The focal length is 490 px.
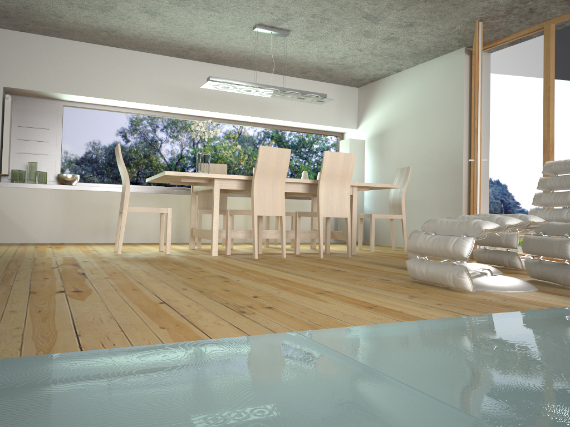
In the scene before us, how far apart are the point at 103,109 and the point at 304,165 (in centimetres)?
309

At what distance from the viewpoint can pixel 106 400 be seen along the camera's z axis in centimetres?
101

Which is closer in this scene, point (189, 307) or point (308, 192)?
point (189, 307)

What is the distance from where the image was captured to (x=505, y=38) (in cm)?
549

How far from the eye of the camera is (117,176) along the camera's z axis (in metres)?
6.57

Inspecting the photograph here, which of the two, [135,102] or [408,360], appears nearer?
[408,360]

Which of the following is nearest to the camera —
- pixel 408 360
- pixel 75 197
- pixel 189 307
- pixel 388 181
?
pixel 408 360

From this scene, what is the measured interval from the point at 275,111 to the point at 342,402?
6.36 m

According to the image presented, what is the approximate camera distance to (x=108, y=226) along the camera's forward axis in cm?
611

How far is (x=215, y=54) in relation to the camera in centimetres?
635

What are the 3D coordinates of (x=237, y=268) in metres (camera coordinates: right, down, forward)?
(-0.34, 0.51, 3.55)

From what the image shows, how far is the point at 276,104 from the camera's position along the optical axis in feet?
23.5

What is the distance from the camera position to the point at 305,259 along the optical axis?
4.43 m

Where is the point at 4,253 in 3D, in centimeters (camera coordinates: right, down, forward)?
(-243, 48, 427)

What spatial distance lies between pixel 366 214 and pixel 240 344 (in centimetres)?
452

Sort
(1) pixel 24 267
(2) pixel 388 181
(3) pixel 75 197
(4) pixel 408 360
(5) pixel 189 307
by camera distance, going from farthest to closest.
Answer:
1. (2) pixel 388 181
2. (3) pixel 75 197
3. (1) pixel 24 267
4. (5) pixel 189 307
5. (4) pixel 408 360

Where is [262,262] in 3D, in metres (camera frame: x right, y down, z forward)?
(-0.19, 0.53, 4.11)

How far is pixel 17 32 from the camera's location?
18.7 feet

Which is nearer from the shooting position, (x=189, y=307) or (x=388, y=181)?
(x=189, y=307)

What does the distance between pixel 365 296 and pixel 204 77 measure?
4.99m

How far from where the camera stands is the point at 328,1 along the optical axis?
15.5 ft

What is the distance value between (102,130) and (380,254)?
155 inches

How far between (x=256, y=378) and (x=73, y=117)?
6001 mm
